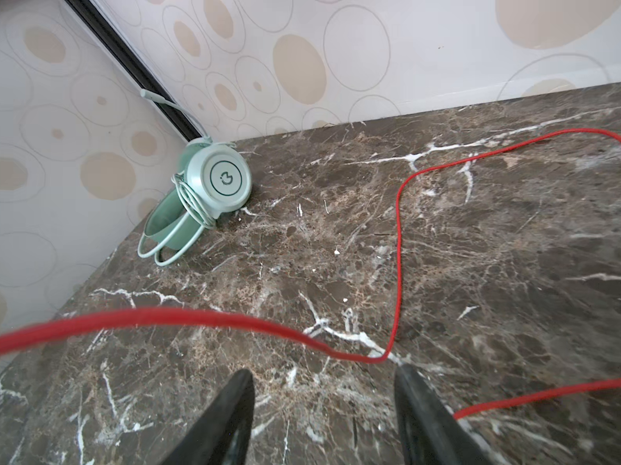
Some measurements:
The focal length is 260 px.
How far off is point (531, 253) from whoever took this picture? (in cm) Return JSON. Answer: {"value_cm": 19.2}
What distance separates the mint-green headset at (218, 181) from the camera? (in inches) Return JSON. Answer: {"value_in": 16.2}
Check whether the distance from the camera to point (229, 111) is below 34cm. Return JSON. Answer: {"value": false}
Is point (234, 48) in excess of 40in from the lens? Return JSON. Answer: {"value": false}
